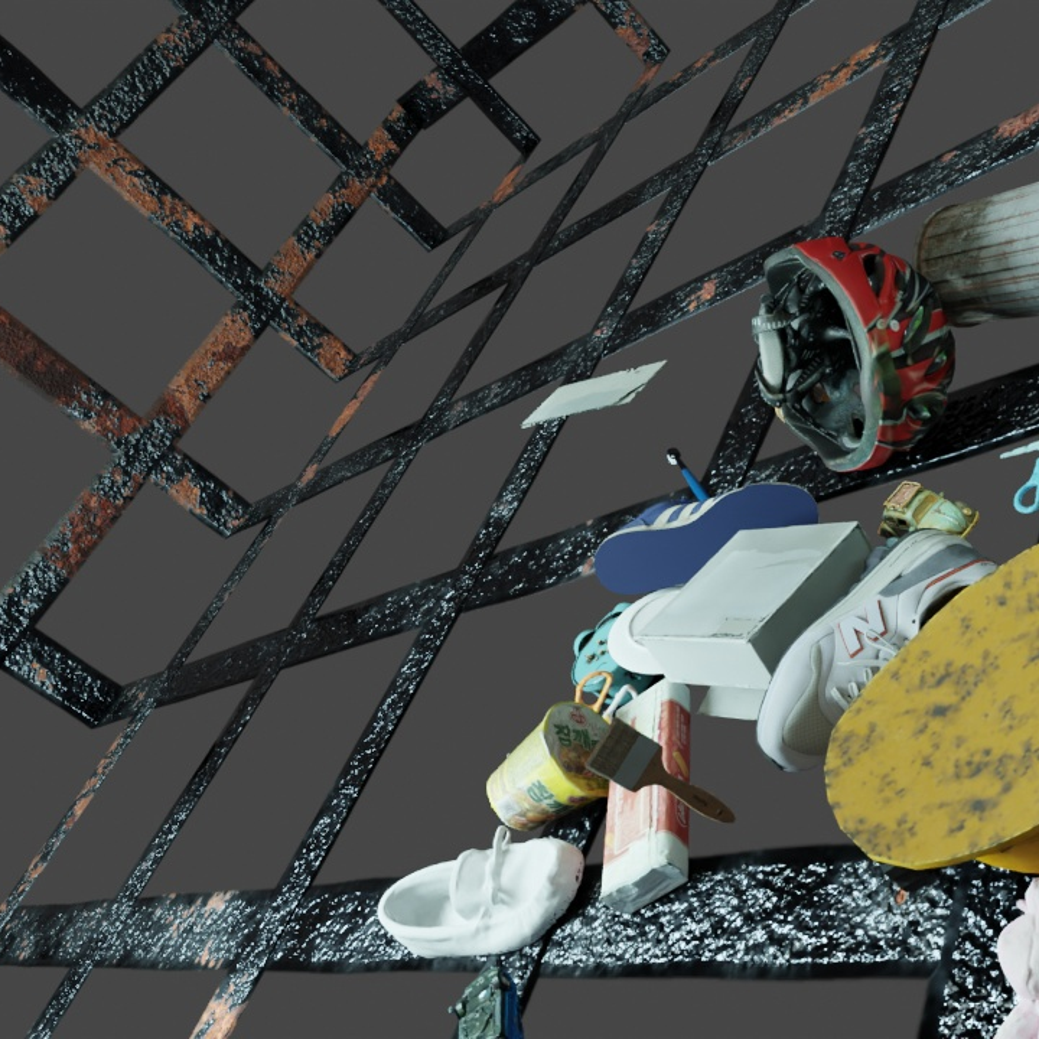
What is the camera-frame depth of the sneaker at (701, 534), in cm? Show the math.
Edges: (599, 584), (805, 489)
Physical size parallel to the image plane ≈ 23.1 cm
Size in pixels = √((805 − 599)² + (584 − 489)²) = 227 px
Focal length ≈ 1320 px
Depth = focal length × physical size / size in pixels = 1320 × 23.1 / 227 = 134.3 cm
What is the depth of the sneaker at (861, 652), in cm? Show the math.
Edges: (956, 535), (763, 753)
Physical size parallel to the image plane ≈ 22.2 cm
Size in pixels = √((956 − 763)² + (753 − 535)²) = 291 px
Depth = focal length × physical size / size in pixels = 1320 × 22.2 / 291 = 100.7 cm
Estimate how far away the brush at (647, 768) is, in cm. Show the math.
Edges: (596, 745), (735, 820)
Physical size parallel to the image plane ≈ 12.5 cm
Size in pixels = √((735 − 596)² + (820 − 745)²) = 158 px
Depth = focal length × physical size / size in pixels = 1320 × 12.5 / 158 = 104.4 cm
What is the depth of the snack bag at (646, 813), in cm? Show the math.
Edges: (662, 680), (640, 908)
Physical size parallel to the image plane ≈ 20.1 cm
Size in pixels = √((662 − 640)² + (908 − 680)²) = 229 px
Depth = focal length × physical size / size in pixels = 1320 × 20.1 / 229 = 115.9 cm
